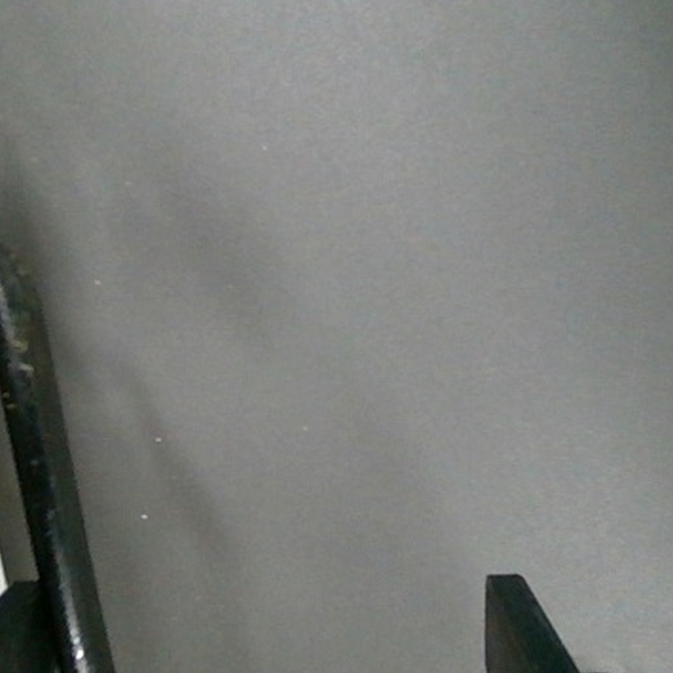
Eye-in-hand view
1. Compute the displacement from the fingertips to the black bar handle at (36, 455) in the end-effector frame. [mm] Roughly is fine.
Left: 41 mm, then up: 45 mm, then back: 27 mm.
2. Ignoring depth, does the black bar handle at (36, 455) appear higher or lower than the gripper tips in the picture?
Higher.
